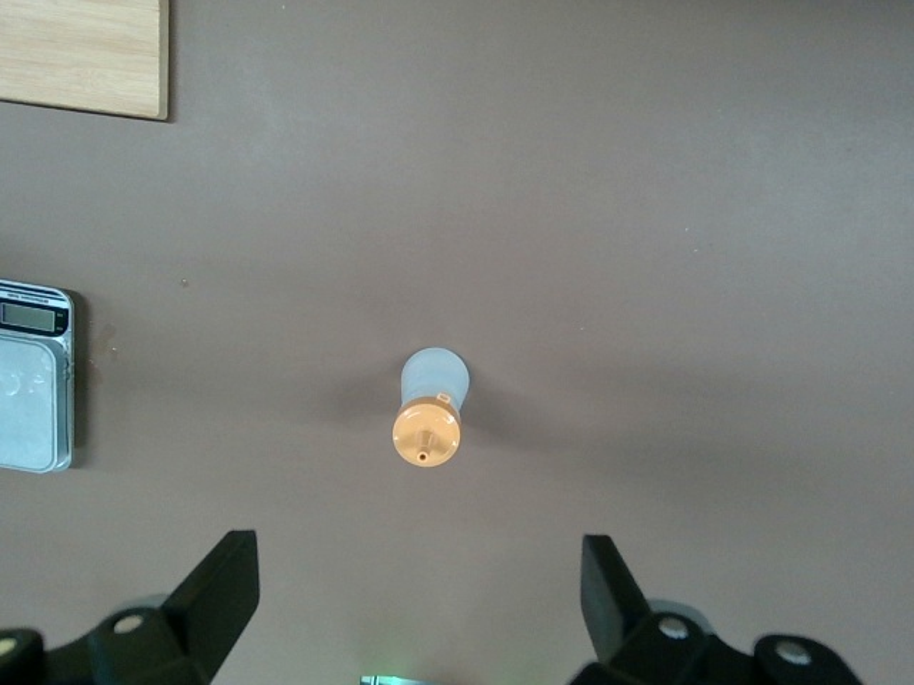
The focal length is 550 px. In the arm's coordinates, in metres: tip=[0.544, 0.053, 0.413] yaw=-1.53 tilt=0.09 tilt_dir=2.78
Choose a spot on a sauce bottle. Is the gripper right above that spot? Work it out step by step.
Sauce bottle: at (429, 407)
Where the gripper would land: (460, 322)
Offset right in the picture ≈ -0.021 m
Offset up in the picture ≈ -0.040 m
Picture right, in the arm's axes = (cos(yaw), sin(yaw)) = (cos(-1.53), sin(-1.53)) = (0.041, -0.999)
Picture up, in the arm's axes = (-sin(yaw), cos(yaw)) = (0.999, 0.041)
Move = offset right × picture right + offset up × picture up = -0.021 × (0.041, -0.999) + (-0.040) × (0.999, 0.041) = (-0.041, 0.019) m
New position = tip + move = (0.544, 0.053) + (-0.041, 0.019) = (0.503, 0.072) m
Length of the move = √((-0.041)² + 0.019²) = 0.045 m
Lined up (within 0.02 m)? 0.045 ≥ 0.02, so no
